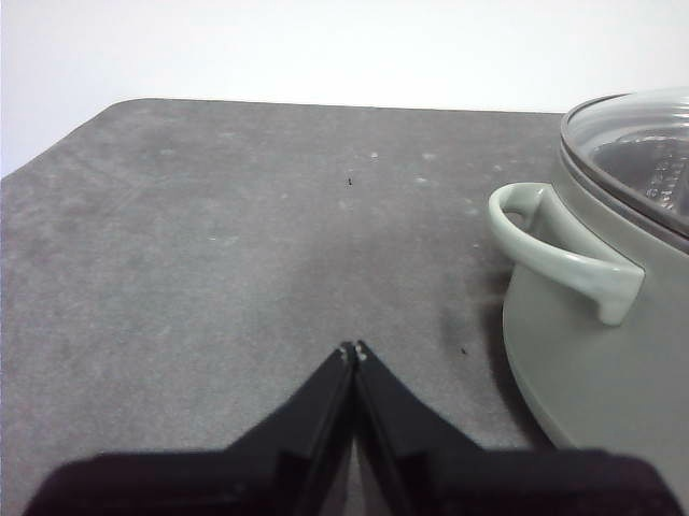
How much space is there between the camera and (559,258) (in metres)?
0.175

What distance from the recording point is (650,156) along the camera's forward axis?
0.290 metres

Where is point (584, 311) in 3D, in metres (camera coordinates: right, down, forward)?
(0.094, 0.021, 0.199)

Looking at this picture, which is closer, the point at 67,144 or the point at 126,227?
the point at 126,227

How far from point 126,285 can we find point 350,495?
0.223 m

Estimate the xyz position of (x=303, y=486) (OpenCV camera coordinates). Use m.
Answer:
(-0.007, 0.033, 0.070)

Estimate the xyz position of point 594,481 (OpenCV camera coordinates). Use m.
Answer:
(0.026, 0.024, 0.053)

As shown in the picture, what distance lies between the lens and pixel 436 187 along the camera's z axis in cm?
50.8

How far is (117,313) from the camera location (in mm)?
326

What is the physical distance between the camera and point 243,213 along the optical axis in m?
0.448

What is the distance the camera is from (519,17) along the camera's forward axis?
2.255ft

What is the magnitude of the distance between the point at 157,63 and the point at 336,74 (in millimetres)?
259

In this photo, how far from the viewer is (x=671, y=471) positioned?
0.581 feet

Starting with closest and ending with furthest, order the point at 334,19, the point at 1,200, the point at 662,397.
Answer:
the point at 662,397 → the point at 1,200 → the point at 334,19

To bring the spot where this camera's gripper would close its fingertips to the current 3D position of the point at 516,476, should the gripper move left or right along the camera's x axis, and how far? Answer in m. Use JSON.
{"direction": "right", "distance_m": 0.018}

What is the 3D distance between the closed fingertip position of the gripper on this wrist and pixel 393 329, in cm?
19.3

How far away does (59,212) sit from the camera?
0.437m

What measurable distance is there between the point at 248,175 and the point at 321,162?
8.6cm

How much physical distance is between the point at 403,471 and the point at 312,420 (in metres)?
0.024

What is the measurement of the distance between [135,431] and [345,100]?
1.961 ft

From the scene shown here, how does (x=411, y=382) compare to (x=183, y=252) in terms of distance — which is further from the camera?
(x=183, y=252)

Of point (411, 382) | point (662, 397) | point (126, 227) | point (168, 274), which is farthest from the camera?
point (126, 227)

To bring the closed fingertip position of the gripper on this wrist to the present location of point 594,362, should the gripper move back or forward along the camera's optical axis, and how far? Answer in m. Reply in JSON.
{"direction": "forward", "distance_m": 0.064}

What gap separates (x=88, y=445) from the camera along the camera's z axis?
0.243 m

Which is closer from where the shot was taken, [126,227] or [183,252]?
[183,252]

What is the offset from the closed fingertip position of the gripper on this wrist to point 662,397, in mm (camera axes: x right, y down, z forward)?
(110, 22, 42)

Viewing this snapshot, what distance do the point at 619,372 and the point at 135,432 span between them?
0.741 feet
